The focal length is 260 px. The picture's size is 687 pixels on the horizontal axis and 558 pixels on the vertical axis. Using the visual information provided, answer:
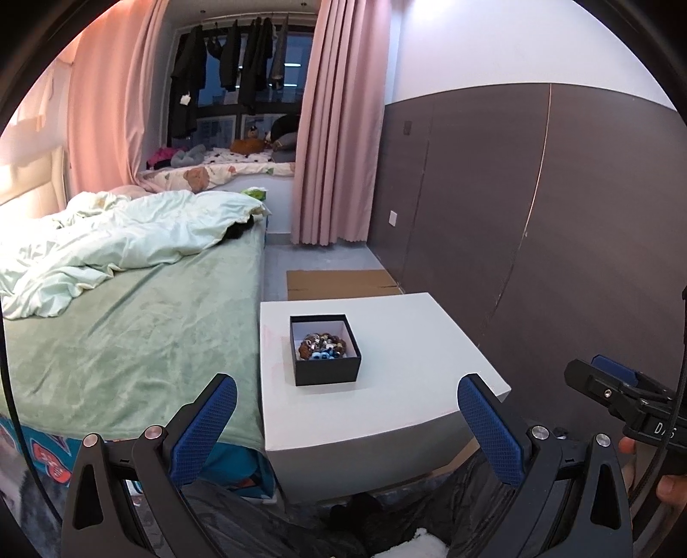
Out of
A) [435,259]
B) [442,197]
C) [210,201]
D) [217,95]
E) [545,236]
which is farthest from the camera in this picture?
[217,95]

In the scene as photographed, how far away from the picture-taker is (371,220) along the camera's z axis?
6.680 feet

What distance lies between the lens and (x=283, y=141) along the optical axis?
5.570 feet

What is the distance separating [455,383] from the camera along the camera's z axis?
433mm

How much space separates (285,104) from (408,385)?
2849 millimetres

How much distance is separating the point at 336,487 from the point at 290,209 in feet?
6.052

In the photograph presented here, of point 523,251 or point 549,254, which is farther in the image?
point 523,251

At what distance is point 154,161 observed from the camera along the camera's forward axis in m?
1.692

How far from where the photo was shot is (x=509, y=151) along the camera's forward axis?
27.31 inches

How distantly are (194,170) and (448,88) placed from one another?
1.734 m

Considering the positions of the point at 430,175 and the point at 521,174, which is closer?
the point at 521,174

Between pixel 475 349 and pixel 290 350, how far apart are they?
1.263ft

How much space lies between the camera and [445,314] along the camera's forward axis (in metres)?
0.624

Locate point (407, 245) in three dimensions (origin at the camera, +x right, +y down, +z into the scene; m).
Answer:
(0.362, -0.313, 1.507)

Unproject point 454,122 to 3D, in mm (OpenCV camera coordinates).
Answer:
(500, -809, 942)

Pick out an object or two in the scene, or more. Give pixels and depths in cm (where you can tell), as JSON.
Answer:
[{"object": "black box", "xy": [327, 372], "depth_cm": 40.2}, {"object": "bed", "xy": [129, 335], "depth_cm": 41.8}, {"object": "wall", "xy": [537, 215], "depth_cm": 63.7}, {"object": "open box", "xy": [325, 350]}, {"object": "counter", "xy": [412, 344], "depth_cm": 52.5}]

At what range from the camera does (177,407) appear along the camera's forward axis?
324 mm

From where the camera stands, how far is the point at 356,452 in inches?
13.97
